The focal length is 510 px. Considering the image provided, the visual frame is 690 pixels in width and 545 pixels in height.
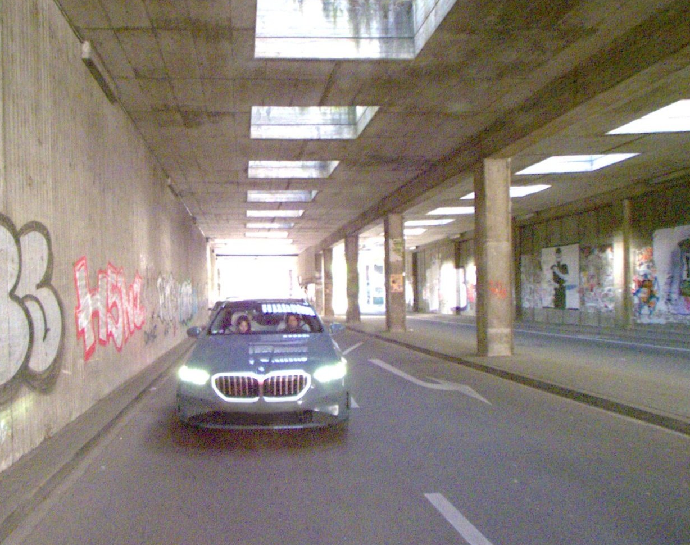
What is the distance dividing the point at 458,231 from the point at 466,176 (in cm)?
1929

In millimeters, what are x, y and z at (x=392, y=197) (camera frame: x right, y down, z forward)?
(1342, -2454, 17790)

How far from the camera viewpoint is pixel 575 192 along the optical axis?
65.4ft

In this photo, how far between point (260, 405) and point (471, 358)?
784cm

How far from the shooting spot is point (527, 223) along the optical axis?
2592cm

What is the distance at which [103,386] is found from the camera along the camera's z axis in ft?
22.9

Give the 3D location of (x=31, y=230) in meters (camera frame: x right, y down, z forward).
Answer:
(-3.14, -0.43, 4.62)

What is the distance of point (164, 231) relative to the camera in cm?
1338

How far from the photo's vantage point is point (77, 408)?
5691 millimetres

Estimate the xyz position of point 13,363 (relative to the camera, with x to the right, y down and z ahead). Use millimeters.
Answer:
(-3026, 814, 4129)

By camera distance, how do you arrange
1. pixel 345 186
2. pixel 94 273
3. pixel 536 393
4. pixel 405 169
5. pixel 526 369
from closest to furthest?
pixel 94 273 → pixel 536 393 → pixel 526 369 → pixel 405 169 → pixel 345 186

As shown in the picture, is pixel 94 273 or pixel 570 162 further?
pixel 570 162

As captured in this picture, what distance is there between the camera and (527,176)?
16.3 m

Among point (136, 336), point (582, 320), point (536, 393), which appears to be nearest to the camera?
point (536, 393)

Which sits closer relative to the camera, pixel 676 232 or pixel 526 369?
pixel 526 369

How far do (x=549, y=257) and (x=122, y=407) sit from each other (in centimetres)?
2150

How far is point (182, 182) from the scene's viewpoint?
14274 millimetres

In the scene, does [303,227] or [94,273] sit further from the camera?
[303,227]

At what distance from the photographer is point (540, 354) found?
13.7 metres

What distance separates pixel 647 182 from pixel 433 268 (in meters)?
19.7

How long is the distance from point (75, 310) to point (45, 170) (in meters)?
1.79

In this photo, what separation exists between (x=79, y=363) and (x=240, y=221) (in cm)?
1695

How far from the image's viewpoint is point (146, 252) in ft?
34.9
